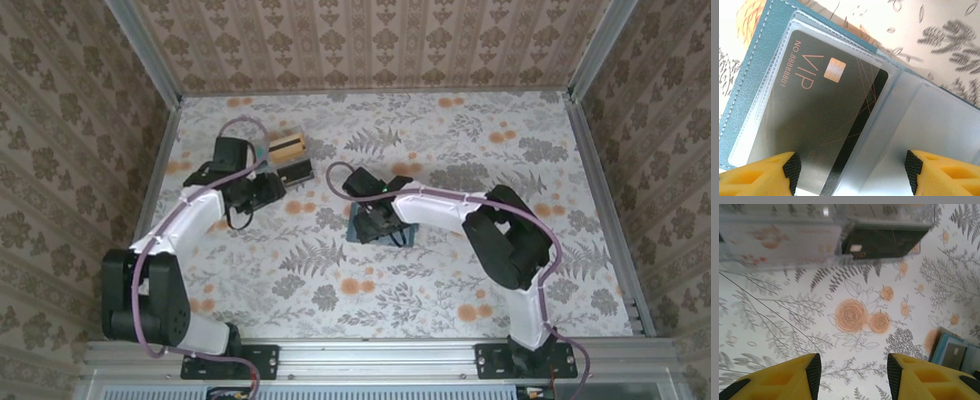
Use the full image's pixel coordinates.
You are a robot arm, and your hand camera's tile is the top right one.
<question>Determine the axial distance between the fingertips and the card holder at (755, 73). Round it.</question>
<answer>0.01 m</answer>
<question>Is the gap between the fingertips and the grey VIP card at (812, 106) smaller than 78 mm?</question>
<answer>yes</answer>
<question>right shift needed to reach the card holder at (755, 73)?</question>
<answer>no</answer>
